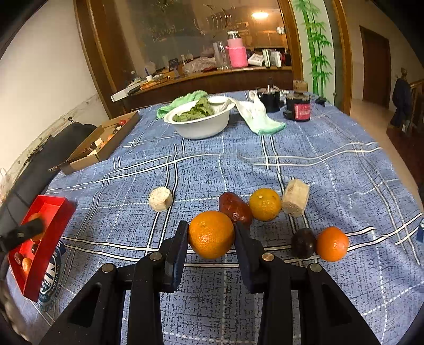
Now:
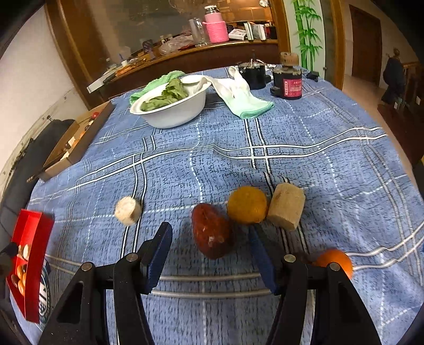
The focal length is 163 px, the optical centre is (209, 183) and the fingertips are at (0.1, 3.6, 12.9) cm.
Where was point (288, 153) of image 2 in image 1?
[295, 162]
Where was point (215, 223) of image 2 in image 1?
[238, 204]
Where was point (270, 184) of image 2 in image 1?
[281, 181]
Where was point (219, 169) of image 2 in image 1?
[242, 168]
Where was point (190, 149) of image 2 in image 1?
[218, 154]
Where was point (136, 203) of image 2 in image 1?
[169, 192]
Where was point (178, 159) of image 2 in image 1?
[208, 161]
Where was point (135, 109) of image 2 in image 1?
[167, 119]
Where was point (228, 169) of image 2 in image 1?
[249, 169]
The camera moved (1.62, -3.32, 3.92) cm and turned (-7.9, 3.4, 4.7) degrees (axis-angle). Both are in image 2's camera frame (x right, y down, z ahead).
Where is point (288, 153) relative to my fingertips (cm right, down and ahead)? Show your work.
Match in image 1: (295, 162)
Lens distortion: significant, but it mostly cancels in the depth
With the camera's turn undone = (295, 162) rotated by (7.9, -3.4, -4.7) degrees = (282, 133)
Parallax in y = 133 − 153 = -20 px
Pixels from centre = 133 − 183 = -50 px
Depth = (focal length × move down − pixels from centre × move ahead) / parallax = (163 × (-3.32) − (-50) × 3.92) / (-20) = (-541.16 − (-196)) / (-20) = -345.16 / (-20) = 17.3 cm
Right of the camera ≈ 9.3 cm
Down from the camera ≈ -3.4 cm
From the fingertips = (right, down, depth) − fingertips = (9.3, -3.4, 17.3) − (0.1, 3.6, 12.9) = (9.2, -7.0, 4.4) cm
Would the fingertips close on that exact spot? no
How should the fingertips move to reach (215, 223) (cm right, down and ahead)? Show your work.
Match in image 1: (238, 204)
Lens distortion: small
With the camera's turn undone = (238, 204) rotated by (7.9, -3.4, -4.7) degrees = (229, 179)
Parallax in y = 179 − 223 = -44 px
Pixels from centre = 179 − 183 = -4 px
Depth = (focal length × move down − pixels from centre × move ahead) / parallax = (163 × (-3.32) − (-4) × 3.92) / (-44) = (-541.16 − (-15.68)) / (-44) = -525.48 / (-44) = 11.9 cm
Right of the camera = (x − centre x) × depth / focal length = (215 − 209) × 11.9 / 163 = 0.4 cm
Down from the camera = (y − centre y) × depth / focal length = (223 − 183) × 11.9 / 163 = 2.9 cm
From the fingertips = (right, down, depth) − fingertips = (0.4, 2.9, 11.9) − (0.1, 3.6, 12.9) = (0.3, -0.7, -1.0) cm
Would the fingertips close on that exact spot? yes
